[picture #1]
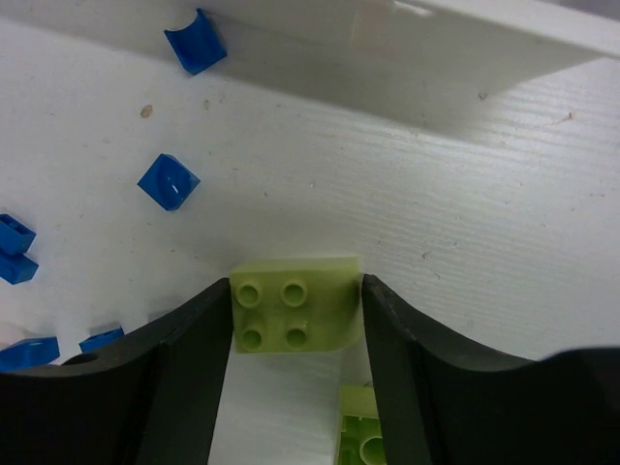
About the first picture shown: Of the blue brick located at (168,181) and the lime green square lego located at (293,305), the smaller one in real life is the blue brick.
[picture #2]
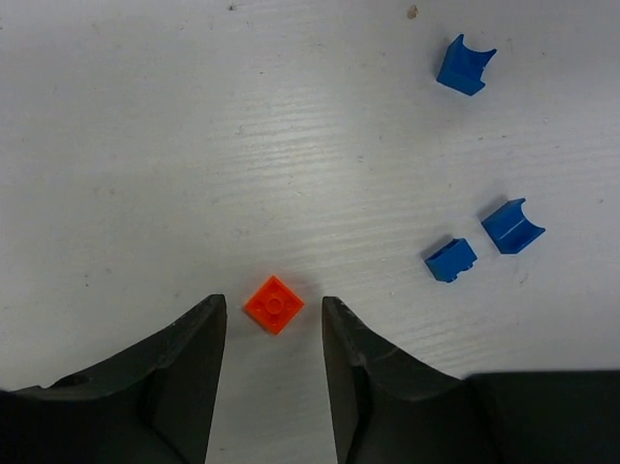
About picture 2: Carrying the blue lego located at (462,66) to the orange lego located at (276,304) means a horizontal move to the left in the frame.
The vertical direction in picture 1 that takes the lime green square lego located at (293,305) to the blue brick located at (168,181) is up.
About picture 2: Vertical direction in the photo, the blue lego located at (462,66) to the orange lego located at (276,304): down.
